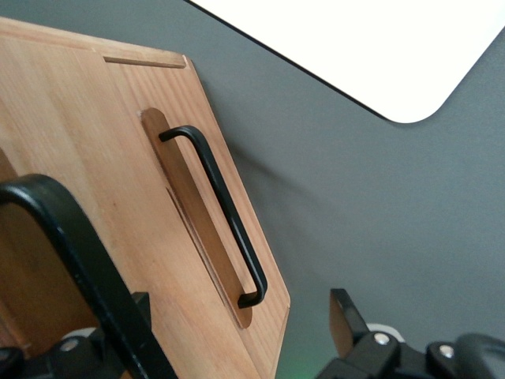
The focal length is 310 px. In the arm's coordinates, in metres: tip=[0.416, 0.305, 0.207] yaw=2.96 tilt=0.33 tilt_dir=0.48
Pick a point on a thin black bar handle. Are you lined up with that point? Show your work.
Thin black bar handle: pixel (251, 299)
Where the gripper would land: (297, 174)
Error right in the picture ≈ -0.021 m
Error up in the picture ≈ -0.079 m
Picture right, in the arm's axes = (cos(yaw), sin(yaw)) = (cos(2.96), sin(2.96)) = (-0.984, 0.181)
Picture up, in the arm's axes = (-sin(yaw), cos(yaw)) = (-0.181, -0.984)
Move = error right × picture right + error up × picture up = -0.021 × (-0.984, 0.181) + (-0.079) × (-0.181, -0.984) = (0.035, 0.074) m
Target = tip + move = (0.416, 0.305) + (0.035, 0.074) = (0.451, 0.379) m
Length of the move = √(0.035² + 0.074²) = 0.082 m
Lined up (within 0.02 m)? 0.082 ≥ 0.02, so no
